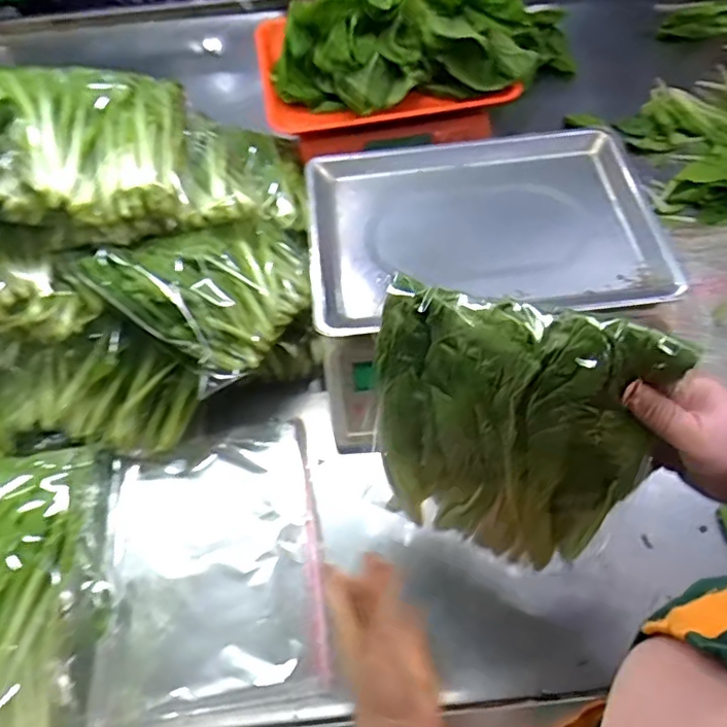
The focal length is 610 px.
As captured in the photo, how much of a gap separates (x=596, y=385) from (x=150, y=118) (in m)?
0.47

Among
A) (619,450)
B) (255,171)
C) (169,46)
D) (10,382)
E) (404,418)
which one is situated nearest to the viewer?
(619,450)

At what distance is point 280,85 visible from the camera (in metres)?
0.74

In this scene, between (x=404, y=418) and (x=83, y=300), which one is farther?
(x=83, y=300)

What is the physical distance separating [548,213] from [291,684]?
523 mm

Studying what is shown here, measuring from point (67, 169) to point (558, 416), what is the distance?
1.497 feet

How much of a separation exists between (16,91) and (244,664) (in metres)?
0.56

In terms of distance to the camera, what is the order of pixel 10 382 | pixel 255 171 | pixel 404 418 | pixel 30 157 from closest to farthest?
pixel 404 418
pixel 30 157
pixel 10 382
pixel 255 171

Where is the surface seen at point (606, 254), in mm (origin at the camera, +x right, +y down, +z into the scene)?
(248, -111, 619)

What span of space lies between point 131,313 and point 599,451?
0.39 m

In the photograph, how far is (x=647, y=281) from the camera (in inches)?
22.73

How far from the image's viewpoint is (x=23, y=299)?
0.53 m

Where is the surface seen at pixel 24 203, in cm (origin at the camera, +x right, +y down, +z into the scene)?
(-28.8, -13.6, 51.4)

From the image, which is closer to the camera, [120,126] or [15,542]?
[15,542]

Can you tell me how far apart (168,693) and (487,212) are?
1.830ft

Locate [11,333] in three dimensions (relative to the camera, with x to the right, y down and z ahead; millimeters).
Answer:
(-311, -27, 535)

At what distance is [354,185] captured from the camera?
0.67 metres

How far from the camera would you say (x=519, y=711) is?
461 millimetres

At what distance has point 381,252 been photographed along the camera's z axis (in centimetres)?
64.3

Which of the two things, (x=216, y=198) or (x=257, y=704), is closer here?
(x=257, y=704)

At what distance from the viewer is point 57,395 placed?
56.8 cm

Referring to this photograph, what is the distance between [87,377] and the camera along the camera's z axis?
0.57 meters

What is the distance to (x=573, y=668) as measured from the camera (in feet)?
1.61
